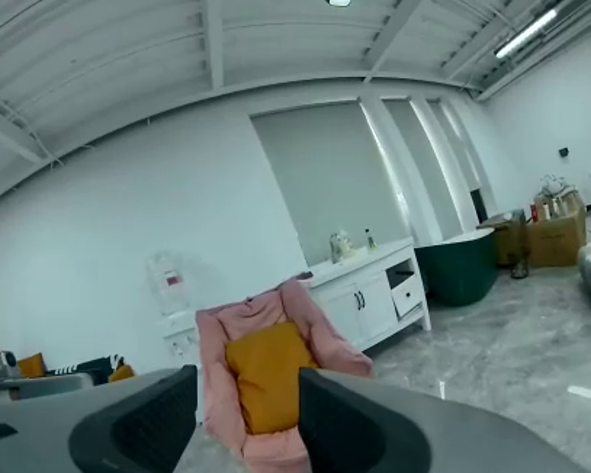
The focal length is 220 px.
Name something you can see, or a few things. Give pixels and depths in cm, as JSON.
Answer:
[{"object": "pillow", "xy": [267, 376], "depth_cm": 77.4}]

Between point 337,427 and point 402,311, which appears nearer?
point 337,427

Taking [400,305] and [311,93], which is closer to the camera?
[400,305]

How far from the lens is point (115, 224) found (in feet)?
5.009

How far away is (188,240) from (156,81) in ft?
5.077

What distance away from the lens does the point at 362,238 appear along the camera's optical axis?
2358mm

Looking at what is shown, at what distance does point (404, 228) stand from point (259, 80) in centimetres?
225.4

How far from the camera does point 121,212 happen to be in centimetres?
156.1

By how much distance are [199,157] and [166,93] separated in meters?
0.763

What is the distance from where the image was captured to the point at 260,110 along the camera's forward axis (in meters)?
2.195

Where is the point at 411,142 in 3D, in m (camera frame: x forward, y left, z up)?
(2.878, -1.608, 1.272)

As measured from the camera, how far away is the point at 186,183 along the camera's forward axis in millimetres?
1792

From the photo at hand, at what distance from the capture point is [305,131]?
95.49 inches

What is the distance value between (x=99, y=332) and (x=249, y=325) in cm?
150.0

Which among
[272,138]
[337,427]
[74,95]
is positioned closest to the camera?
[337,427]

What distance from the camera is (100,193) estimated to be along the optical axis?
5.004 ft

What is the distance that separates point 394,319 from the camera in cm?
164.7

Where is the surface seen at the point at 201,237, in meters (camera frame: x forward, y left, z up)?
(1.747, 0.797, 0.004)
